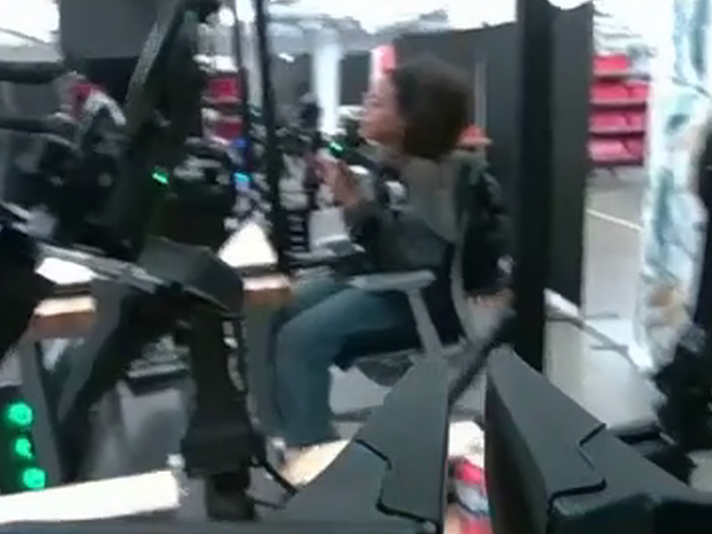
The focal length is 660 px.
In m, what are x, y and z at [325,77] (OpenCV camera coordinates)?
(-0.225, -1.453, 5.049)

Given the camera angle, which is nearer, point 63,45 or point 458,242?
point 63,45

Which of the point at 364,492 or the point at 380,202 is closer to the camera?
the point at 364,492

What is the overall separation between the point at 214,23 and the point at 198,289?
0.145 meters

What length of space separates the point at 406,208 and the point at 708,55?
3.837 feet

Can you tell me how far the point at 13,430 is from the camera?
2.067 metres

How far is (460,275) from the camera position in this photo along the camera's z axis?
6.766 ft

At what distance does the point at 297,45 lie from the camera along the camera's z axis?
4.959 metres

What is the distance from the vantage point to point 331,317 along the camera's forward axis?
1.953 meters

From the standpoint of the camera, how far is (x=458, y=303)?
1995 mm

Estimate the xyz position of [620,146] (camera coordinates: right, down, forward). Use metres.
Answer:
(1.728, -0.789, 4.188)

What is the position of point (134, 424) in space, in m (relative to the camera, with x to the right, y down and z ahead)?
(-0.883, 0.630, 2.644)

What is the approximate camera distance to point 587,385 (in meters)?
2.861

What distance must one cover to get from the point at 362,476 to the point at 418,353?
6.430ft

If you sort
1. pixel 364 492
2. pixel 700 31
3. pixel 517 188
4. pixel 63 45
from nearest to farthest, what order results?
1. pixel 364 492
2. pixel 63 45
3. pixel 517 188
4. pixel 700 31

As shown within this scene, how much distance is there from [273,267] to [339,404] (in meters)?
0.593

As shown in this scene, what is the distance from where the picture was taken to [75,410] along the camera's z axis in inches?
13.41

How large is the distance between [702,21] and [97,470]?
2.578 meters

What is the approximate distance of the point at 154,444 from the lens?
8.131 ft

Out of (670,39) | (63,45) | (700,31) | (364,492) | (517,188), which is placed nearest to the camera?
(364,492)

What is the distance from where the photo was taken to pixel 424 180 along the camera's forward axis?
1957mm

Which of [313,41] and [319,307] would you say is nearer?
[319,307]

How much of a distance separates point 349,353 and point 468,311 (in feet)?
1.284
